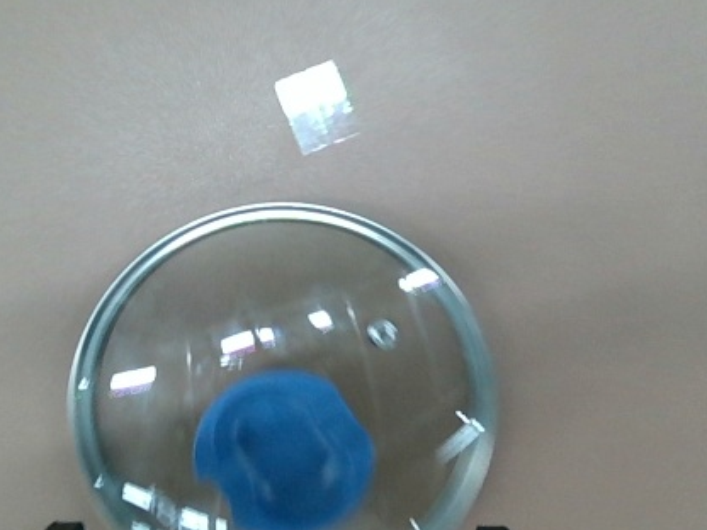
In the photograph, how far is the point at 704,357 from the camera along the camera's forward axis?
0.29 metres

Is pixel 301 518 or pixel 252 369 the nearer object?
pixel 301 518

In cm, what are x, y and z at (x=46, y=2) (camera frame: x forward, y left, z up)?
(24.6, 11.6, 9.9)

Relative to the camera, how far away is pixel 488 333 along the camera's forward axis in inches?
10.95

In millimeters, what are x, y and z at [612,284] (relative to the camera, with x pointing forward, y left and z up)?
(280, -108, -8)

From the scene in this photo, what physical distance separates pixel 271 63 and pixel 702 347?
0.712 feet

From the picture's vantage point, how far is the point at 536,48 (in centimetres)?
26.6

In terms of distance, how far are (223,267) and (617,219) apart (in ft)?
0.54

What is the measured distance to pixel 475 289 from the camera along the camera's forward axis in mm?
275

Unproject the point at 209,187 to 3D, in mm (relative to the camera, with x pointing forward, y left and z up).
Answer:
(259, 57, 30)

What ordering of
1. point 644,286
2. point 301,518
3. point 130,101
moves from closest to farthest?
1. point 301,518
2. point 130,101
3. point 644,286

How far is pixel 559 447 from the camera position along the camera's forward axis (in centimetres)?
28.7

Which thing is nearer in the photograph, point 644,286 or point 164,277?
point 164,277

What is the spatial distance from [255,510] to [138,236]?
0.377 ft

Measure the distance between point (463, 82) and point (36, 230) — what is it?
178 mm

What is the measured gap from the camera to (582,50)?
268mm

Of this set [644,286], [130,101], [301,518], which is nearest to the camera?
[301,518]

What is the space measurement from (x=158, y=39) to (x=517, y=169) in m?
0.15

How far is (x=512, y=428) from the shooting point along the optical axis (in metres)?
0.28

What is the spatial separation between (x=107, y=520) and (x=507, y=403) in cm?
17.6

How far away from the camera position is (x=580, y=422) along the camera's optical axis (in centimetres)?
28.6

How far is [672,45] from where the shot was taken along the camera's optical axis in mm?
271
